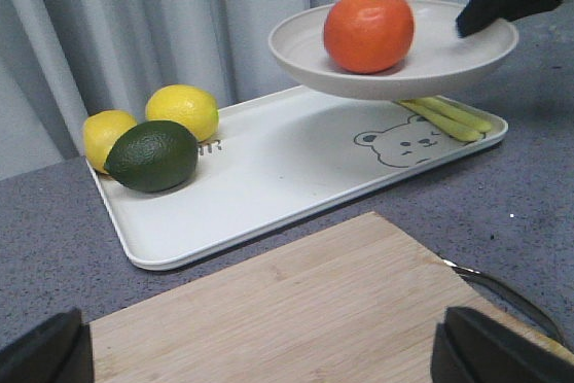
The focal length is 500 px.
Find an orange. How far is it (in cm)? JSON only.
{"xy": [368, 33], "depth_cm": 39.0}
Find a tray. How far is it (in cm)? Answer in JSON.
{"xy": [295, 151], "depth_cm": 51.7}
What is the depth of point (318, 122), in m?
0.57
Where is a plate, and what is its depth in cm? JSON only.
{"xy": [443, 62], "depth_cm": 42.8}
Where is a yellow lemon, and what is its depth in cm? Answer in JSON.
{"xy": [188, 105], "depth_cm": 52.4}
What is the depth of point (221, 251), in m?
0.39
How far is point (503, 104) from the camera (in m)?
0.55
